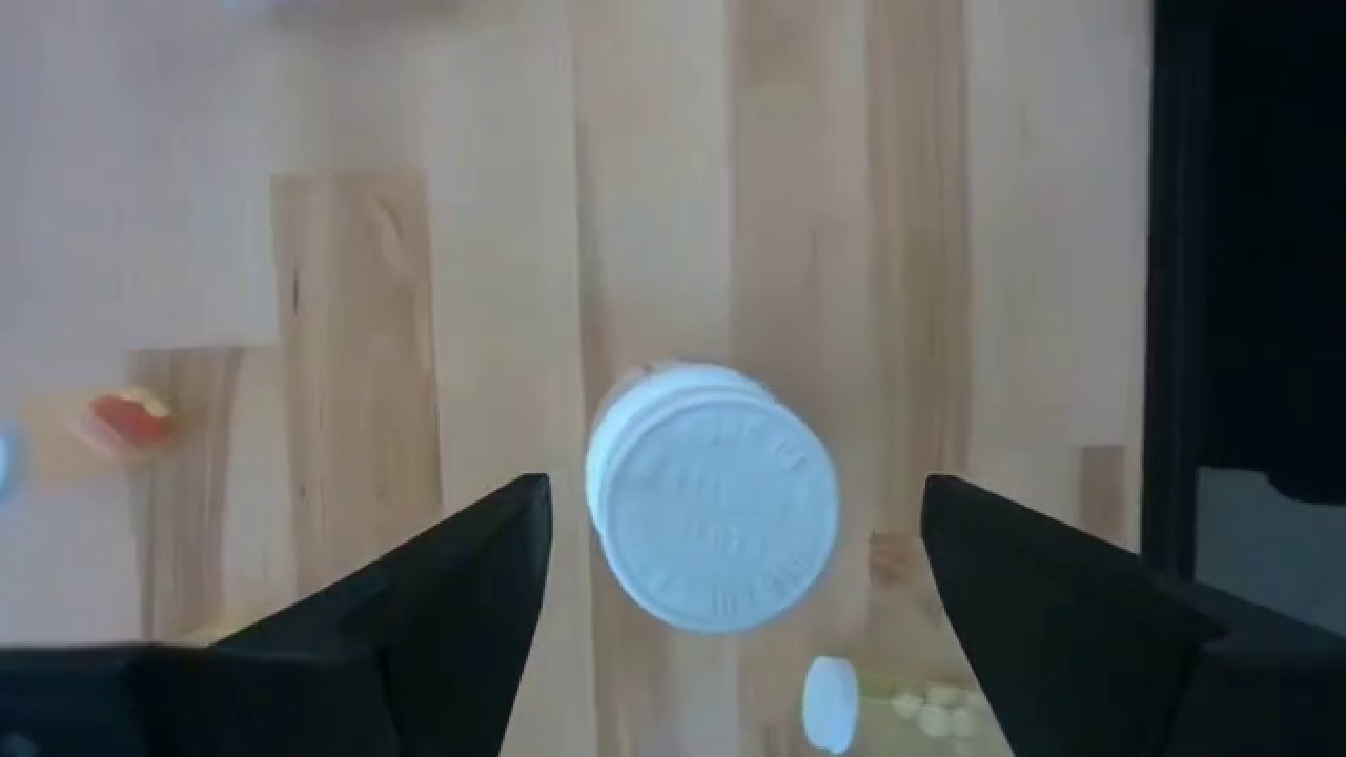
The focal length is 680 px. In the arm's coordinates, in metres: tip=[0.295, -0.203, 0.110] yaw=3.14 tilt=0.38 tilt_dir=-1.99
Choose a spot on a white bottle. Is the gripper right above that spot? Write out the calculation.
White bottle: pixel (711, 495)
Going straight down, the gripper lands at: (720, 488)
Gap right in the image ≈ -0.002 m
Gap up in the image ≈ -0.001 m
Image right, in the arm's axes = (cos(yaw), sin(yaw)) = (cos(3.14), sin(3.14)) = (-1.000, 0.002)
Image up, in the arm's axes = (-sin(yaw), cos(yaw)) = (-0.002, -1.000)
Move = gap right * image right + gap up * image up = -0.002 * (-1.000, 0.002) + (-0.001) * (-0.002, -1.000) = (0.002, 0.001) m
Goal = tip + move = (0.295, -0.203) + (0.002, 0.001) = (0.297, -0.202) m
Distance to move = sqrt(0.002^2 + 0.001^2) = 0.002 m
Lined up (within 0.02 m)? 0.002 < 0.02, so yes
